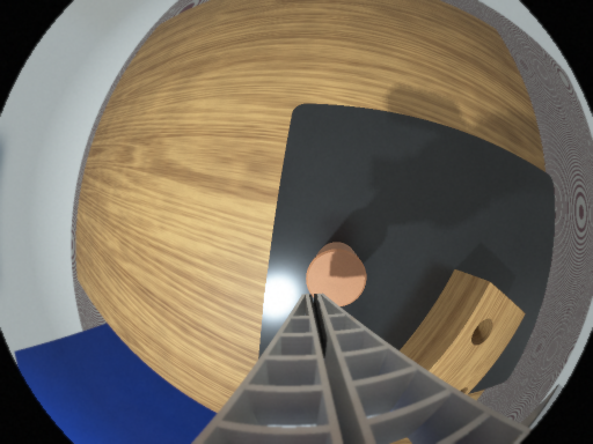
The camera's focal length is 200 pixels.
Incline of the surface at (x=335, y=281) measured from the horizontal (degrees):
0°
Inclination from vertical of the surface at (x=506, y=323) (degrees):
90°
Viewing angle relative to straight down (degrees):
12°
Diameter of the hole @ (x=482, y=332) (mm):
26 millimetres
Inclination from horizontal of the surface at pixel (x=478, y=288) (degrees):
89°
